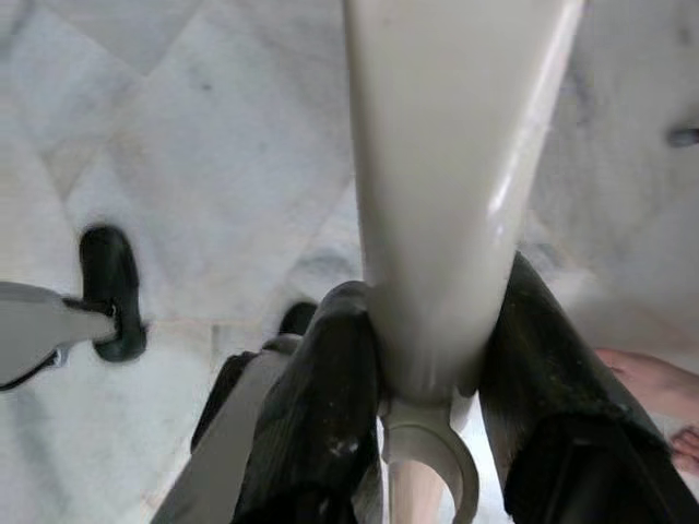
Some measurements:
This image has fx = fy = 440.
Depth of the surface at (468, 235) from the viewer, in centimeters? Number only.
5.7
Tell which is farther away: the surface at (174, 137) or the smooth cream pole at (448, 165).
surface at (174, 137)
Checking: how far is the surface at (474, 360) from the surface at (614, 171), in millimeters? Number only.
701
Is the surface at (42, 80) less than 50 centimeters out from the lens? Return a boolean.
False
